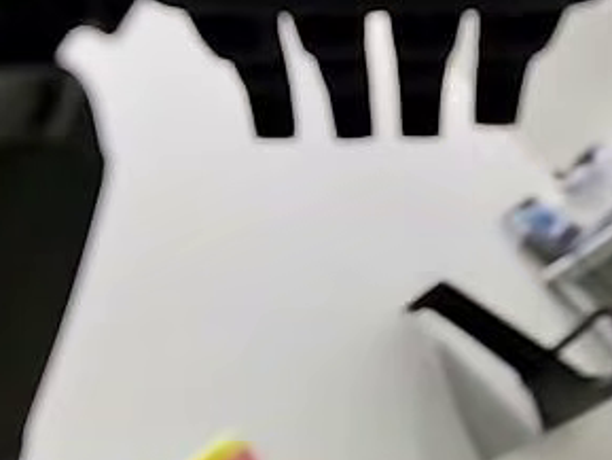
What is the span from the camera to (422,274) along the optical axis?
4.006 ft

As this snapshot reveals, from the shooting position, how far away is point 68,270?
0.08m

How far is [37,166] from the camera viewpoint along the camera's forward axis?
6.9 centimetres

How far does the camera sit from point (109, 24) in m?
0.07

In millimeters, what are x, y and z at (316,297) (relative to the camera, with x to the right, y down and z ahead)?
(19, 105, 1035)

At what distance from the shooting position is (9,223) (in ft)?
0.23

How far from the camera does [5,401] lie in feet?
0.26

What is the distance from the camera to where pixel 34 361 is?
0.08m

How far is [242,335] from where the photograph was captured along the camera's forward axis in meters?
0.93

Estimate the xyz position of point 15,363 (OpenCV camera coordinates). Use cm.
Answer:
(-3.1, 1.4, 7.8)

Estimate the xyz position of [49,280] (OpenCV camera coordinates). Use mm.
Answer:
(-28, 5, 77)

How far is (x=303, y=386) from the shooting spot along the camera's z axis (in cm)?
94.8
